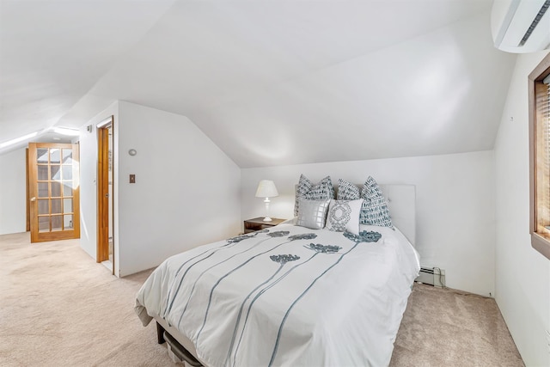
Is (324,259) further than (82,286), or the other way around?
(82,286)

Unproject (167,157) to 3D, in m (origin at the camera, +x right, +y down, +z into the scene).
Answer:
(-1.57, -0.37, 3.27)

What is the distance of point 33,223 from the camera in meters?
4.24

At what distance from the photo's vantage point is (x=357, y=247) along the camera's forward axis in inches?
72.1

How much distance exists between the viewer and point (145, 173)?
9.96ft

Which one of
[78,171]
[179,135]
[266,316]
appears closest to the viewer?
[266,316]

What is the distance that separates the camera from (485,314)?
1970mm

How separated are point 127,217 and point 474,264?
157 inches

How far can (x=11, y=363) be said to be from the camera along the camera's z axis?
1.48 m

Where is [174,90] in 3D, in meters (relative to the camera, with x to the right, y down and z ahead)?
(-1.14, -1.06, 2.56)

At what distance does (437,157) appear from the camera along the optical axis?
2.53 metres

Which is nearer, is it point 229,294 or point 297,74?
point 229,294

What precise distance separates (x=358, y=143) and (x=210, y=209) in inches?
102

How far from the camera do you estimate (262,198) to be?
13.4 feet

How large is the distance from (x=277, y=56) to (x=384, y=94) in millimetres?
1058

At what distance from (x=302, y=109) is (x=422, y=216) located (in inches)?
73.0

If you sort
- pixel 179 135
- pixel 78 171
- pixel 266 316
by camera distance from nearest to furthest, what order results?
pixel 266 316 → pixel 179 135 → pixel 78 171

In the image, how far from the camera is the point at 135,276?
2.82m

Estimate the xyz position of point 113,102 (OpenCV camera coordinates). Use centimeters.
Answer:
(-205, -102, 285)

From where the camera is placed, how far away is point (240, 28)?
1.54m

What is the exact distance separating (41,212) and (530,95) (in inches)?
272

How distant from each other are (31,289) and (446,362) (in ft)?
12.9

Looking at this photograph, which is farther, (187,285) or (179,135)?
(179,135)
